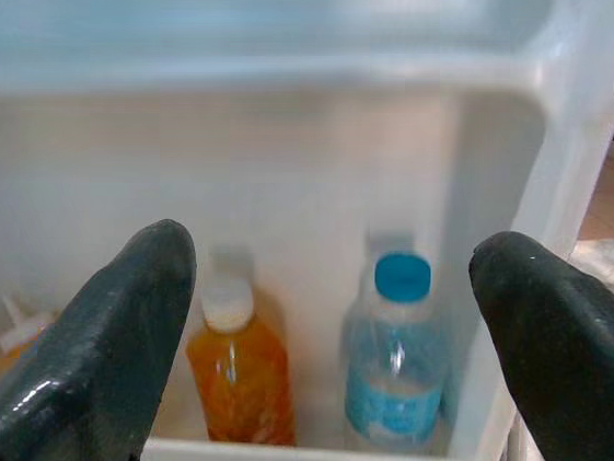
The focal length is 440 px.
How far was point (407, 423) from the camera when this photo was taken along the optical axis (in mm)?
235

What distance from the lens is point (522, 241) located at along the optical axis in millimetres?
92

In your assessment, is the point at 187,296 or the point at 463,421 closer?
the point at 187,296

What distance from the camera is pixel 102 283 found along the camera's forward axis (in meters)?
0.071

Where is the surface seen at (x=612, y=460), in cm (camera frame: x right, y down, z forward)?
(4.3, 3.2, 6.2)

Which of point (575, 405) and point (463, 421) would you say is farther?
point (463, 421)

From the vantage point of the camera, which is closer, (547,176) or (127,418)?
(127,418)

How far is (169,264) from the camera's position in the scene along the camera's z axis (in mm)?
84

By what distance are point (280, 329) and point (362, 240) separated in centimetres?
9.0

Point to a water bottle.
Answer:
[395,352]

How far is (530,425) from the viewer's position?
0.079m

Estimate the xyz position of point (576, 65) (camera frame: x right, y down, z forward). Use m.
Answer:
(0.079, -0.048, 0.129)

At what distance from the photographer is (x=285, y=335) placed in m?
0.304

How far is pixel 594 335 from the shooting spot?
0.212 ft

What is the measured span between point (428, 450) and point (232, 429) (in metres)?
0.119

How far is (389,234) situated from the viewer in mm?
257

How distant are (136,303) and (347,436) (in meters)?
0.246

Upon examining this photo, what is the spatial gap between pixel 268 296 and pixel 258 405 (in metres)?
0.068
